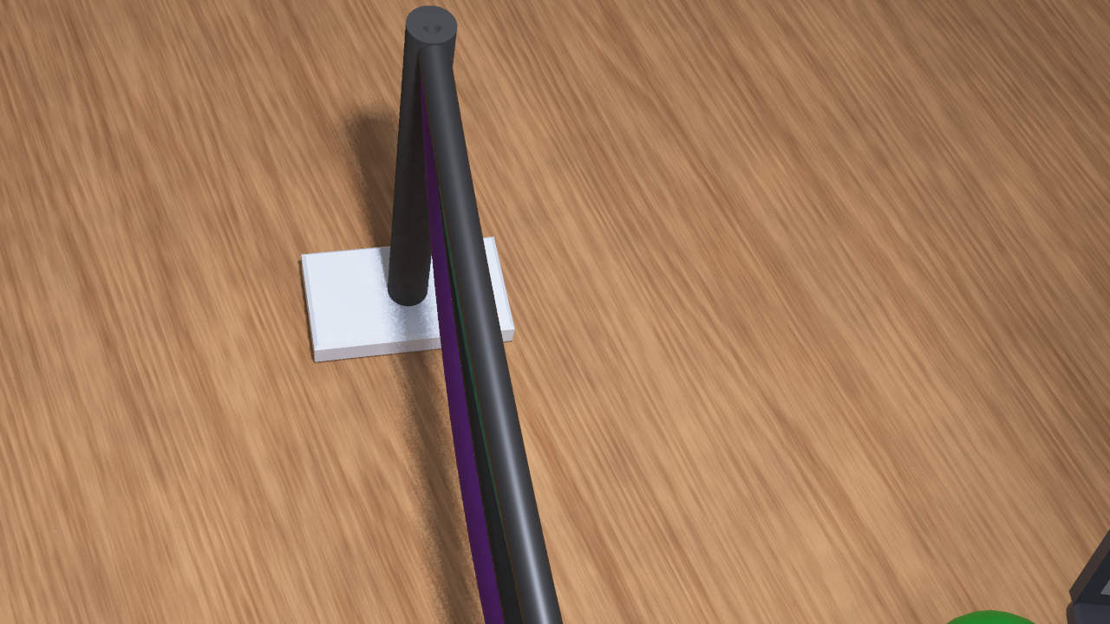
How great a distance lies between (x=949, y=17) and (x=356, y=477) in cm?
48.5

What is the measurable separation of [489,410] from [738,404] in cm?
25.5

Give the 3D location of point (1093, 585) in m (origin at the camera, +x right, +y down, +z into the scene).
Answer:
(0.250, 0.127, 0.662)

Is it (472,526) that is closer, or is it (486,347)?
(486,347)

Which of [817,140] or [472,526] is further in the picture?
[817,140]

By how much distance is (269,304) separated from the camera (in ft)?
2.340

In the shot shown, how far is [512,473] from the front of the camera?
1.573 ft

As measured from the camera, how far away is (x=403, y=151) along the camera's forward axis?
609 millimetres

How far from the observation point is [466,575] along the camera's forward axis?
65.0 centimetres

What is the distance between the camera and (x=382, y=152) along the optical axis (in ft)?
2.541

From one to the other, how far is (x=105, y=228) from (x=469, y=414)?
28.0cm

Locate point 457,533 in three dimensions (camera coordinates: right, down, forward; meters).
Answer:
(-0.045, 0.103, 0.661)

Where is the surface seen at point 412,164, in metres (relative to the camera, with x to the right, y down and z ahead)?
(-0.061, -0.064, 0.612)

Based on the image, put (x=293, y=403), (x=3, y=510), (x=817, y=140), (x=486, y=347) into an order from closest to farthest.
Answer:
(x=486, y=347) → (x=3, y=510) → (x=293, y=403) → (x=817, y=140)

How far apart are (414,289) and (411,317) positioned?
16 millimetres

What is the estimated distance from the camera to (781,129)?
823 millimetres

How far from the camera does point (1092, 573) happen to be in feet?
2.157

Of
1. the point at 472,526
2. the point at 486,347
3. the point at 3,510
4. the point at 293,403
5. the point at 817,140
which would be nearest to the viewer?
the point at 486,347

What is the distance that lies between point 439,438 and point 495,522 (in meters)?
0.165

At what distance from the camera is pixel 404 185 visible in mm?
626

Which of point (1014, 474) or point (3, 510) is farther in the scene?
point (1014, 474)

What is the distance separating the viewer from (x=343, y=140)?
77.5 centimetres

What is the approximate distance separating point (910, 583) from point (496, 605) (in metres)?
0.235
